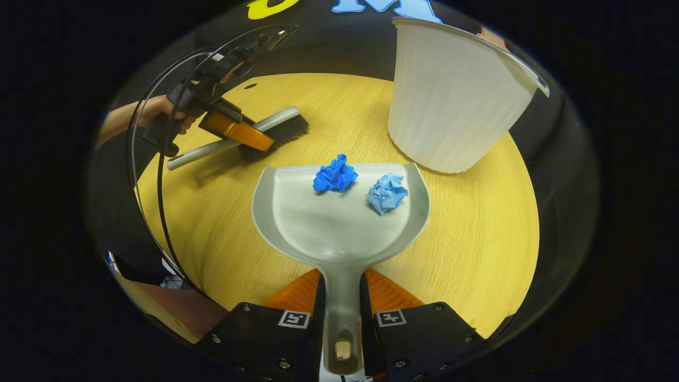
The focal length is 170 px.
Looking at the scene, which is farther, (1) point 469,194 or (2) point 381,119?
(2) point 381,119

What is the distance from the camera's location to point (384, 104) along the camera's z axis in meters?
0.319

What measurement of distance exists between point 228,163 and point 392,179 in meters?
0.280

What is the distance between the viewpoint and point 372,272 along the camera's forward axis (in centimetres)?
13.0

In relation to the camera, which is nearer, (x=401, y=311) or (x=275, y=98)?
(x=401, y=311)

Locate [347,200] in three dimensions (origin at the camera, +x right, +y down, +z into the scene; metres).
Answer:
(0.008, 0.007, 0.200)

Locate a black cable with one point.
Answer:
(160,202)

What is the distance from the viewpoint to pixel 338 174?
19.5 cm

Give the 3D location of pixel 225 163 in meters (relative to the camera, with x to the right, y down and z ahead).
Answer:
(-0.217, -0.067, 0.262)

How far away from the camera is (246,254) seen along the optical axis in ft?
0.604

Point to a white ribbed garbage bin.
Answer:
(456, 101)

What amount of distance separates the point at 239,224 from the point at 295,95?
0.383m

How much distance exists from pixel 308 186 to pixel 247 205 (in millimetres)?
98

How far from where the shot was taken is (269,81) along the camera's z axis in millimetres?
454

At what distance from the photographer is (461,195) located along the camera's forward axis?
0.676 ft

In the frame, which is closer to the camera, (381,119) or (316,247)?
(316,247)

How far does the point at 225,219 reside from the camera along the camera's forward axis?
8.23 inches

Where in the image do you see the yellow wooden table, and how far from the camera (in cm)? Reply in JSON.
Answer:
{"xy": [477, 254], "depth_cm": 16.1}

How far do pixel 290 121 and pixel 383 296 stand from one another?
11.47 inches

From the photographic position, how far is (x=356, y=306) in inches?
3.96

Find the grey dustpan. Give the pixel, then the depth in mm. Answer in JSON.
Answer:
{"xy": [339, 223], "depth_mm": 188}
